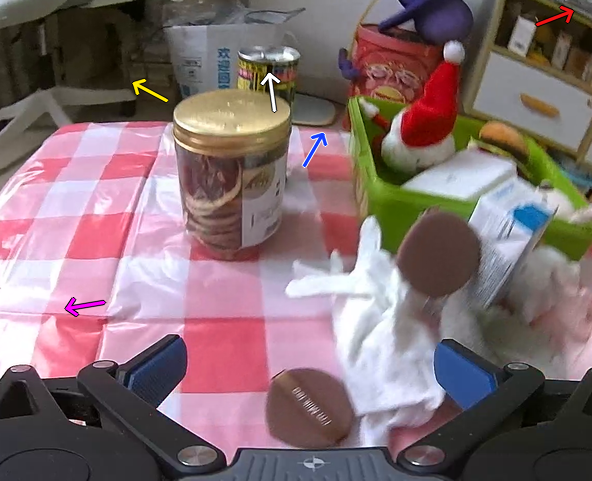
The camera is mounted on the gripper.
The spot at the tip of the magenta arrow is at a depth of 23.7 centimeters.
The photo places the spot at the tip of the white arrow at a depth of 28.9 centimeters.
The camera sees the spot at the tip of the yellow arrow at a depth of 118.3 centimeters.
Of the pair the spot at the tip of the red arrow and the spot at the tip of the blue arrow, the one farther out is the spot at the tip of the red arrow.
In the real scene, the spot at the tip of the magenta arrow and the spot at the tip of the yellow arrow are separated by 118.9 centimeters, point to point.
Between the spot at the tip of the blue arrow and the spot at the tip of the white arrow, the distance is 18.0 centimeters.
